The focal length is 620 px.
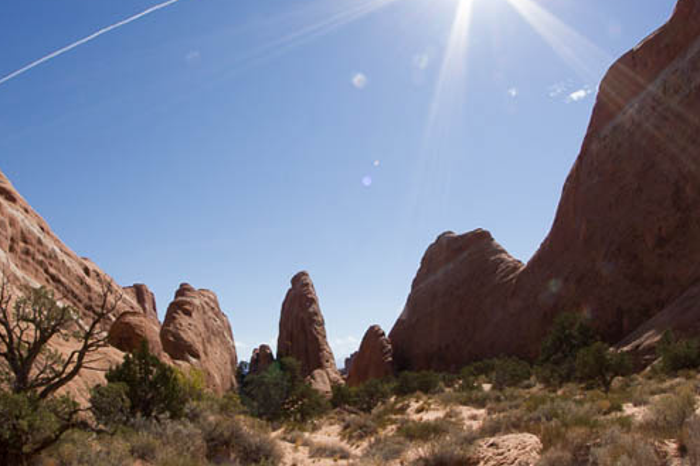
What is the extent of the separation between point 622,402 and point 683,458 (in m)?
7.87

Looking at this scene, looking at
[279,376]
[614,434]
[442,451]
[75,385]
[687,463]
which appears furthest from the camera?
[279,376]

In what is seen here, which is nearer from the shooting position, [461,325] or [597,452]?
[597,452]

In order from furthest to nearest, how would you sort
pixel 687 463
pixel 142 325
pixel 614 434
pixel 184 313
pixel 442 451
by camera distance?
pixel 184 313 > pixel 142 325 > pixel 442 451 > pixel 614 434 > pixel 687 463

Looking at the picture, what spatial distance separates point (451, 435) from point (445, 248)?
46188 mm

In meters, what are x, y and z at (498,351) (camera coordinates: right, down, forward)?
(10.53, 8.73, 44.90)

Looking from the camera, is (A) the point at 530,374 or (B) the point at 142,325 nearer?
(A) the point at 530,374

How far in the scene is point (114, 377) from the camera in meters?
18.1

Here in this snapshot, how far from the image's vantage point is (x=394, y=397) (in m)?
30.1

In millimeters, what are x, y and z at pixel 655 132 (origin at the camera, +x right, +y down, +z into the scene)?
(18854, -6045, 40548)

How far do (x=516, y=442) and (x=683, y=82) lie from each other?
35.4m

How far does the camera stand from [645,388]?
1881cm

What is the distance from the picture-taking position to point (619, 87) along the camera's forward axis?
158 feet

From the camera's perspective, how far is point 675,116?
129 feet

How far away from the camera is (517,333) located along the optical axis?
144ft

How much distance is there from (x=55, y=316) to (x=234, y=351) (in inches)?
1663

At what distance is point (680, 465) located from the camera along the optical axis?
26.4 ft

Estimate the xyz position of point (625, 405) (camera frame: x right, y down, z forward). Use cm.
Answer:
(692, 443, 1586)

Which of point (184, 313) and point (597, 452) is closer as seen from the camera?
point (597, 452)

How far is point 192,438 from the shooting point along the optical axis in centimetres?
1288

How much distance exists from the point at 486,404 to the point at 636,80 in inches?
1350

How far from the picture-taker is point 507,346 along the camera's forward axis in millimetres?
44251

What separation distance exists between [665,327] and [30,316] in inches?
1054
